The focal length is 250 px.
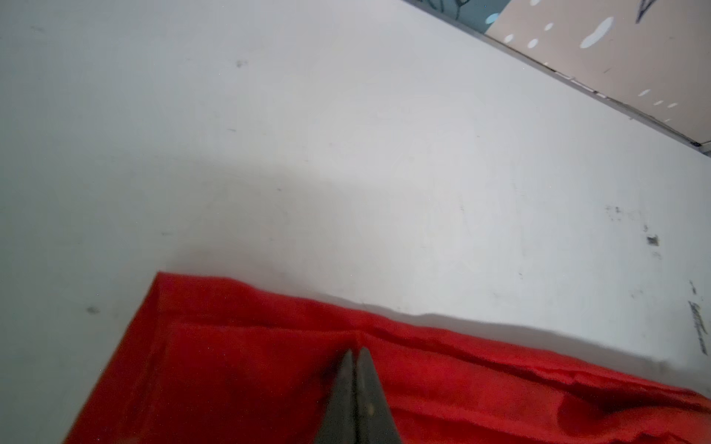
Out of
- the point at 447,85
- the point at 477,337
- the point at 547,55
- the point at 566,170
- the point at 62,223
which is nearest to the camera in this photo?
the point at 62,223

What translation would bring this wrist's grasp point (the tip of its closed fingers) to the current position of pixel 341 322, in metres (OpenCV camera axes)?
(-0.004, -0.011, 0.007)

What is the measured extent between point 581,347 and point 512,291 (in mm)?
70

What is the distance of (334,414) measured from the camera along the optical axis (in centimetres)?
6.4

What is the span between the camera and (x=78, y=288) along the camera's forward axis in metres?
0.075

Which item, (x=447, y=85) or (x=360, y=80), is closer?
(x=360, y=80)

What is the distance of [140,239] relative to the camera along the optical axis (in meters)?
0.084

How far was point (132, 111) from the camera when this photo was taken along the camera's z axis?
91 mm

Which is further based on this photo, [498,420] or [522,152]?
[522,152]

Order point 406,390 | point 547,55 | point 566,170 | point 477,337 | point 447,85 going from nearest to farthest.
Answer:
point 406,390 < point 477,337 < point 447,85 < point 566,170 < point 547,55

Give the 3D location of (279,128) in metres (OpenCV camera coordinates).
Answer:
(-0.034, -0.037, 0.113)

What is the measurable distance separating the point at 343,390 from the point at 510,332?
117 mm

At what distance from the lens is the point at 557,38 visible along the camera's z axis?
25.2 centimetres

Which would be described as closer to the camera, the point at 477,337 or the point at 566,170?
the point at 477,337

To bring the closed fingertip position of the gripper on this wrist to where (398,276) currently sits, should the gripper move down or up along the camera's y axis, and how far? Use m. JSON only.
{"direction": "up", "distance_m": 0.024}

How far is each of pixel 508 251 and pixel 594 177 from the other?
150mm

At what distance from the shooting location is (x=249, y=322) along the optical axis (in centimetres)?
8.9

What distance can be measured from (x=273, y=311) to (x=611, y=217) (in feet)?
0.965

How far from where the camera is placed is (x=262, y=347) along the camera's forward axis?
0.284 ft

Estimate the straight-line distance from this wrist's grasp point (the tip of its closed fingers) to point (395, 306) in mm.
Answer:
33

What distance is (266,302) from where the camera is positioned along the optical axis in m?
0.092

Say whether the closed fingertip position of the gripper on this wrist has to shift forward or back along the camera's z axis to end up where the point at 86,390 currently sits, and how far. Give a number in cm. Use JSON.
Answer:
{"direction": "back", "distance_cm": 2.3}

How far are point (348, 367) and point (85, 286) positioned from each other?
0.084m

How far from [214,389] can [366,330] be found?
56 millimetres

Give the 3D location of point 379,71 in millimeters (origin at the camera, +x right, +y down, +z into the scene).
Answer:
(14, -79, 146)

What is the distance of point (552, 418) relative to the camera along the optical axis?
0.429 ft

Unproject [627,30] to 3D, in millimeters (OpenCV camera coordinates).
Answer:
(275, -175, 250)
